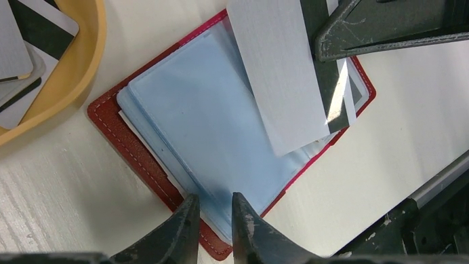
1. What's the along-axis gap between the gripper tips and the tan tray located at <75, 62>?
0.032 m.
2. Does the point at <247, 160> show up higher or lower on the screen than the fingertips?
Higher.
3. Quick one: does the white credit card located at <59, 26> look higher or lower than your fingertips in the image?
Higher.
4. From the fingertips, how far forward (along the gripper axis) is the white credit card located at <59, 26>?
0.041 m.
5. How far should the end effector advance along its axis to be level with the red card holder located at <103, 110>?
0.024 m.
